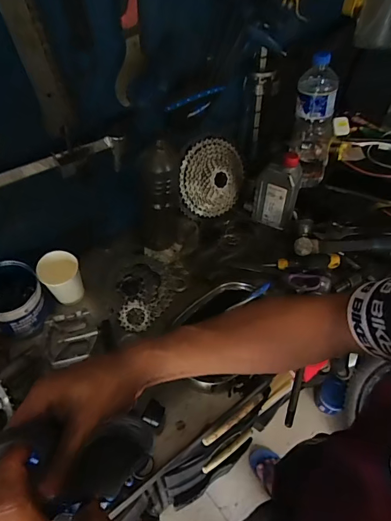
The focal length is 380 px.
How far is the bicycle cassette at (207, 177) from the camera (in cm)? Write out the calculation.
Endpoints: (211, 136), (211, 218)
Real size: about 17.7 cm
Size in pixels = 218 - 136 = 82 px
Distance = focal length * real size / size in pixels = 380 * 17.7 / 82 = 82.0 cm
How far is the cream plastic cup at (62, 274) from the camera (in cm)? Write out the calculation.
Endpoints: (61, 250), (61, 303)
Real size: about 9.7 cm
Size in pixels = 303 - 250 = 53 px
Distance = focal length * real size / size in pixels = 380 * 9.7 / 53 = 69.5 cm
